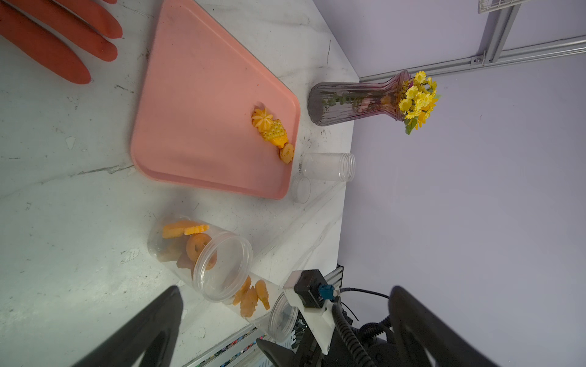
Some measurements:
Distance of the orange glove located at (58, 13) from the gripper fingertips?
(a) 66.4 centimeters
(b) 42.9 centimeters
(c) 27.8 centimeters
(d) 102.7 centimeters

c

You're trying to reach the pink tray located at (198, 144). Move left or right?
(a) right
(b) left

b

Would the gripper still be short of the pink tray located at (198, 144) after advancing 10 centimeters in the direction it points?
(a) No
(b) Yes

b

